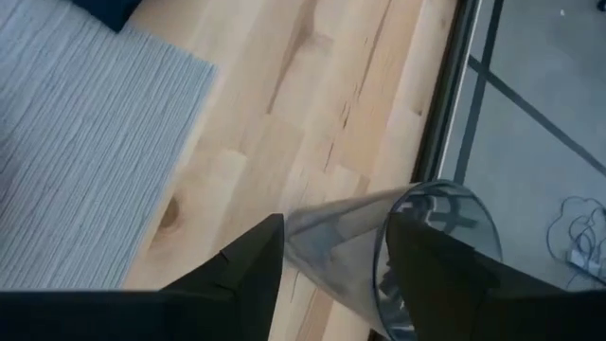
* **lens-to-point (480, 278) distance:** 61 millimeters
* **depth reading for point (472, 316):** 60 millimeters
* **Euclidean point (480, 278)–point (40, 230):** 269 millimeters
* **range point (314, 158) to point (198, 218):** 124 millimeters
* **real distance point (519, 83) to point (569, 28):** 770 millimeters
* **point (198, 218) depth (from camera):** 258 millimeters
